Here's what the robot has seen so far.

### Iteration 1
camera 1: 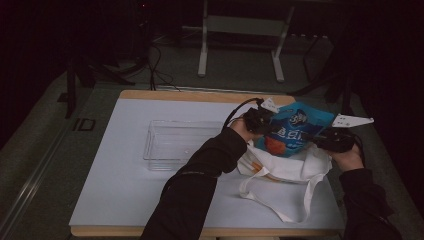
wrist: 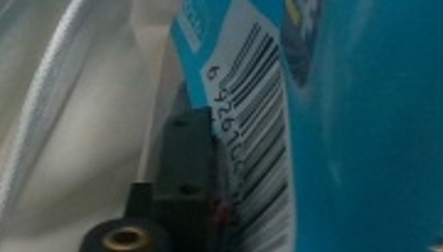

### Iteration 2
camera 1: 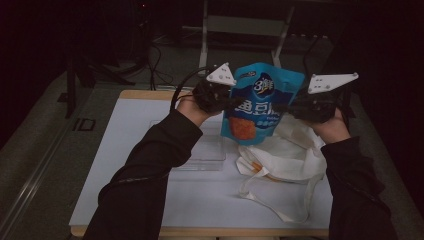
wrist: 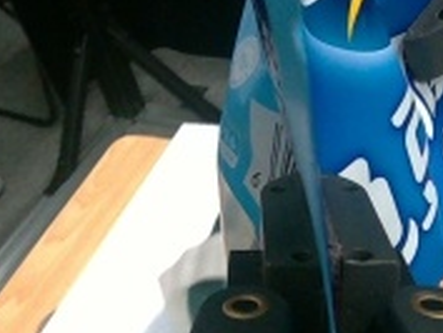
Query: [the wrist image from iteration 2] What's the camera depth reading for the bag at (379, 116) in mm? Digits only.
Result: 140
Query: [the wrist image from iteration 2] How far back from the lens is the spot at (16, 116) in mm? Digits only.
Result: 1843
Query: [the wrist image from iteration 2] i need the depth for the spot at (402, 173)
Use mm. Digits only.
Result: 148
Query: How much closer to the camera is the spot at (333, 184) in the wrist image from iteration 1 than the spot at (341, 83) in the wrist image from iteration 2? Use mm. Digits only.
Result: 63
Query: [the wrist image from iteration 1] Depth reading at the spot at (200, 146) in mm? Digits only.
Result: 94
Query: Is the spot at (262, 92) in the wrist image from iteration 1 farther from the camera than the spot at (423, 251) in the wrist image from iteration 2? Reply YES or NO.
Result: NO
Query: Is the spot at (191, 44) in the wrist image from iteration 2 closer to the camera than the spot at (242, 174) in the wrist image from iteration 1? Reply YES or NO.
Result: NO
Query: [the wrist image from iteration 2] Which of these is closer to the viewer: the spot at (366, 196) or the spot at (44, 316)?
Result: spot at (366, 196)
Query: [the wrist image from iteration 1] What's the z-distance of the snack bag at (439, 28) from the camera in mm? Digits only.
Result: 63
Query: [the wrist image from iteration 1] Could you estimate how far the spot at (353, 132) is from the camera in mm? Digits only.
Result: 66
